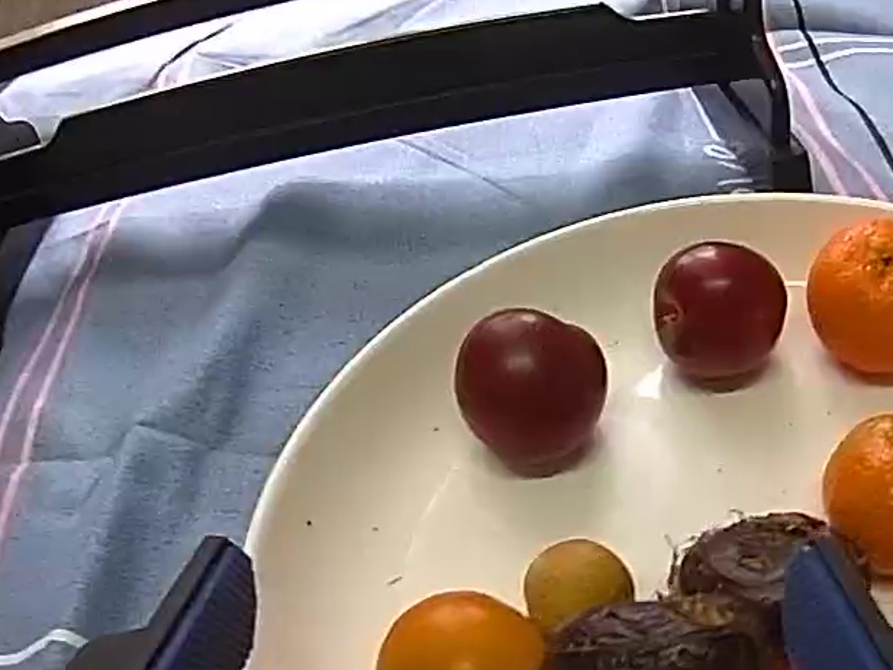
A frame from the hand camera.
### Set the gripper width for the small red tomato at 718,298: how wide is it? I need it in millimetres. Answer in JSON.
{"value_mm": 38}

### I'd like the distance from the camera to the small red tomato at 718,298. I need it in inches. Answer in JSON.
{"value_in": 9.6}

